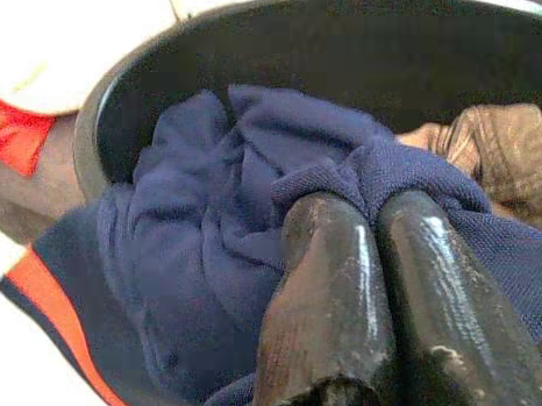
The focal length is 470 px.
Please compute the straight-line distance between the point at (405,250) and the point at (219,291).
A) 0.126 metres B) 0.027 metres C) 0.045 metres D) 0.075 metres
D) 0.075 metres
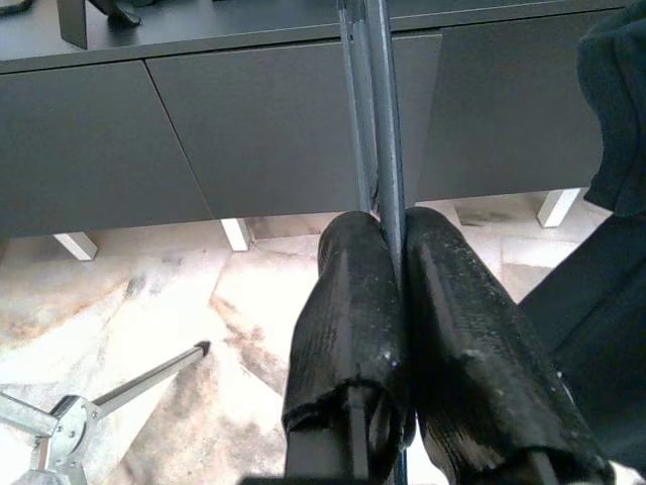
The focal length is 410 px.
Please compute the straight-line distance between the point at (547,206) and the point at (244,410).
A) 0.787 metres B) 1.561 metres
A) 0.787 metres
